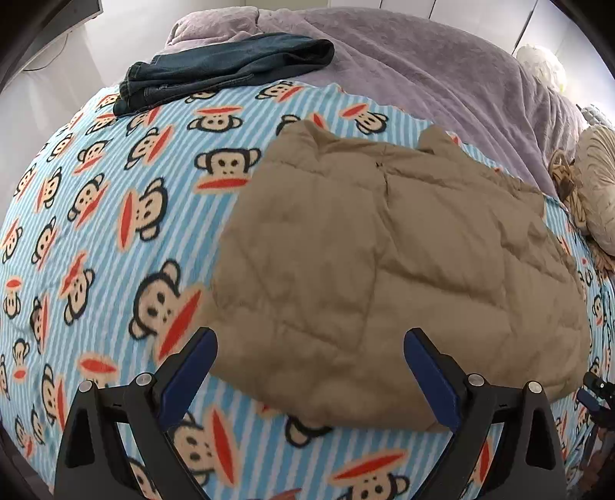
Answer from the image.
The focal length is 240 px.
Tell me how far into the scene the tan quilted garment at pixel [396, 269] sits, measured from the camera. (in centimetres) 14.5
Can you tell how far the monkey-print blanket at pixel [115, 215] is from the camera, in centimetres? 19.9
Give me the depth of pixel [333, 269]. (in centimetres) 14.6
